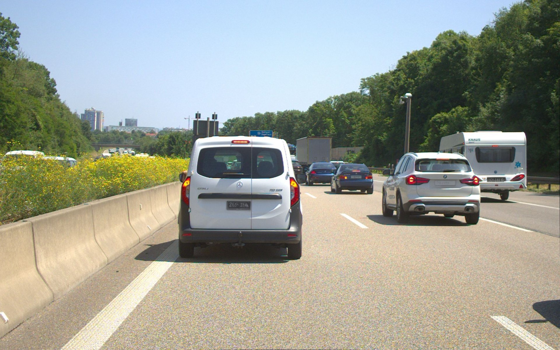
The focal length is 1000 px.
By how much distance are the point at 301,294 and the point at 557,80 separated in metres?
66.0

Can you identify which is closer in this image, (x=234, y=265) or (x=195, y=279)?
(x=195, y=279)

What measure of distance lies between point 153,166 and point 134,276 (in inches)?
397

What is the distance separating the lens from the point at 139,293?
1102 centimetres

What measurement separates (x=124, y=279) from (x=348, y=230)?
932cm

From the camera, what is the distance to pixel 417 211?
74.2ft

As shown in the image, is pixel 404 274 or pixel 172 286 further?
pixel 404 274

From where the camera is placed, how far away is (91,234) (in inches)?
505

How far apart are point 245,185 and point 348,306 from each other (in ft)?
12.4

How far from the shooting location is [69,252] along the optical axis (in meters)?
11.4

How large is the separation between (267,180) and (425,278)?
99.6 inches

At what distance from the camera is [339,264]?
46.8 ft

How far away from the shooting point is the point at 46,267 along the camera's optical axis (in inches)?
403

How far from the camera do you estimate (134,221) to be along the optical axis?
16.6m

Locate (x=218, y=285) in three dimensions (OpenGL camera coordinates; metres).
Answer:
(-0.70, -1.33, -11.74)

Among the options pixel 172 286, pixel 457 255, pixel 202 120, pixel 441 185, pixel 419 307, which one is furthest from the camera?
pixel 202 120

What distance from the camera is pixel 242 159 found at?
13682 millimetres

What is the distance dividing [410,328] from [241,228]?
199 inches

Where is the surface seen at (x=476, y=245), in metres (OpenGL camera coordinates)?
(3.51, -1.30, -17.67)

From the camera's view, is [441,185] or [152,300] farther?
[441,185]

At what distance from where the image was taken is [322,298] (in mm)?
10823

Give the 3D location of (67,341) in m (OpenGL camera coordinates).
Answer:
(-1.72, -1.38, -8.15)

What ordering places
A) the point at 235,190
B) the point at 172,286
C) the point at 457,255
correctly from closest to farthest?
the point at 172,286, the point at 235,190, the point at 457,255
